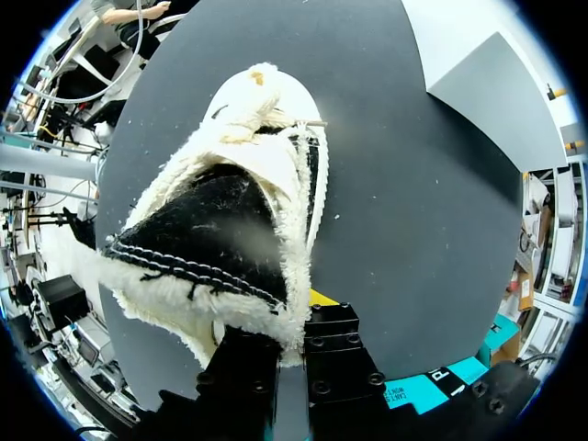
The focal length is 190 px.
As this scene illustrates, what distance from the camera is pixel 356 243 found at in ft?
0.529

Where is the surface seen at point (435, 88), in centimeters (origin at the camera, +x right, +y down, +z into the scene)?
(16.8, -15.4, 14.6)

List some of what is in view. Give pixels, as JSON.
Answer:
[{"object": "tongue", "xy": [231, 249]}]

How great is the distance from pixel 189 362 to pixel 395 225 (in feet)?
0.920

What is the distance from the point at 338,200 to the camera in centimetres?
16.0

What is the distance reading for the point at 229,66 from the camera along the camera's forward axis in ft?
0.503

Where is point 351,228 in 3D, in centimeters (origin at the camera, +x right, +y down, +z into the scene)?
(4.9, 0.9, 16.1)

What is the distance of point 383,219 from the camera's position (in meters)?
0.161

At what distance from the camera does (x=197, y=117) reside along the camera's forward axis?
0.155 m

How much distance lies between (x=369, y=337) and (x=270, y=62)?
0.307 m

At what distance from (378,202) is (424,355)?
0.224 m

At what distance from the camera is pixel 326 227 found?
0.160m

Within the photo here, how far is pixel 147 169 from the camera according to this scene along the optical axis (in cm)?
15.6

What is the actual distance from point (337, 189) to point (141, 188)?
0.198 m

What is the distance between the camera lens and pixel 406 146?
159 millimetres
